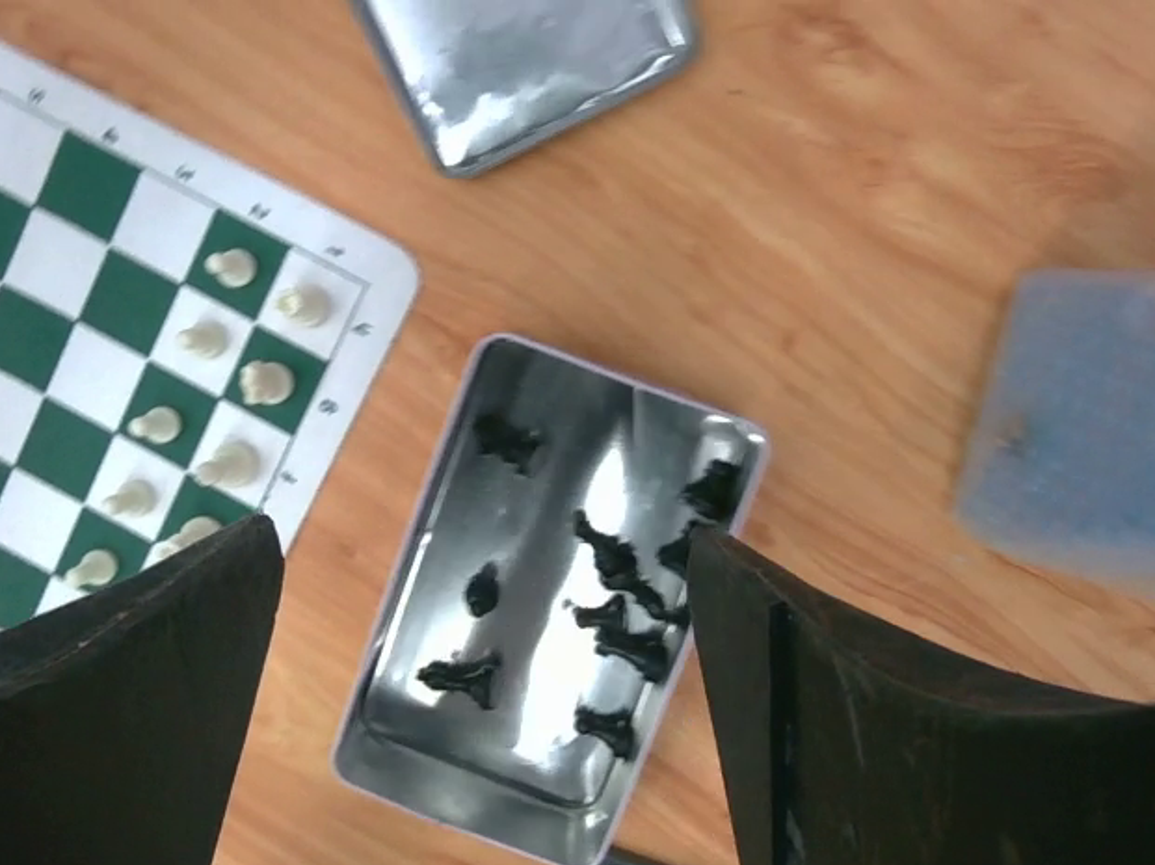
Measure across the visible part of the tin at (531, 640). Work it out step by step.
True span ≈ 19.7 cm
Endpoints: (461, 829), (630, 378)
Apparent span = √((630 - 461)² + (829 - 378)²) = 482 px
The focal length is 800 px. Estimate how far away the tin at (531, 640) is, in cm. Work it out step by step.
Depth = focal length · true span / apparent span = 800 · 19.7 / 482 = 32.7 cm
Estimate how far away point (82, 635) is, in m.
0.09
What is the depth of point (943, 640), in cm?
34.3
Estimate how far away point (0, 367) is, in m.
0.36
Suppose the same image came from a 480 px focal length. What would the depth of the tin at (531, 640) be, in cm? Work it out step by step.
Depth = focal length · true span / apparent span = 480 · 19.7 / 482 = 19.6 cm
